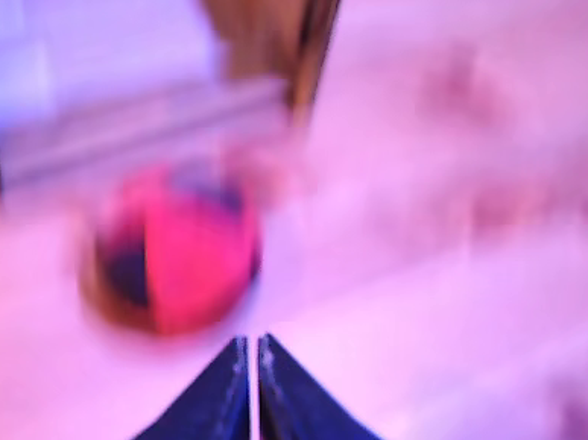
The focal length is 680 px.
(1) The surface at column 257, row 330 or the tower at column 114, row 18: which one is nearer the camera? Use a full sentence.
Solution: Of the surface at column 257, row 330 and the tower at column 114, row 18, the camera is closer to the surface at column 257, row 330.
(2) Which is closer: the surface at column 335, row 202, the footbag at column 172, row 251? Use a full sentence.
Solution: Out of the surface at column 335, row 202 and the footbag at column 172, row 251, closest to the camera is the footbag at column 172, row 251.
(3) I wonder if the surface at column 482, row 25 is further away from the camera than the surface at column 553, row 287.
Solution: Yes.
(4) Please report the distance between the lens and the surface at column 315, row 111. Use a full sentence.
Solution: The camera is separated from the surface at column 315, row 111 by 12.5 inches.
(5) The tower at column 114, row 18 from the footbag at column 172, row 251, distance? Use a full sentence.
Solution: Between the tower at column 114, row 18 and the footbag at column 172, row 251, the distance is 5.4 inches.
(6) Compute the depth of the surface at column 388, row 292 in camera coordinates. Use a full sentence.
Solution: From the viewpoint of this photo, the surface at column 388, row 292 is 10.3 inches away.
